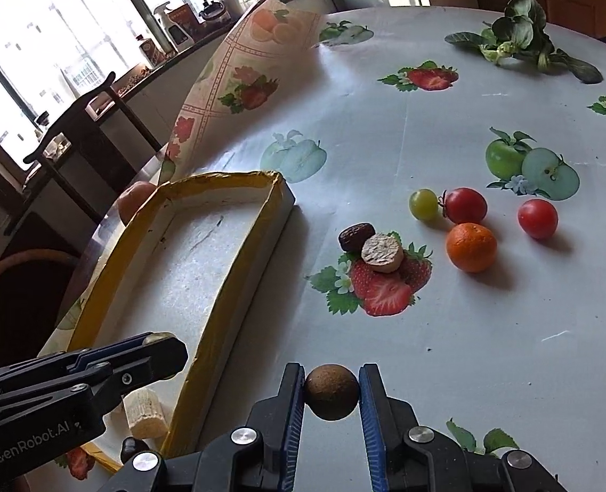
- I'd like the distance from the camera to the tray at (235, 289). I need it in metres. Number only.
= 0.242
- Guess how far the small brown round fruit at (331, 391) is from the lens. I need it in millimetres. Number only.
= 111
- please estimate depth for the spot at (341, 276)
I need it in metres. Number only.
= 0.250
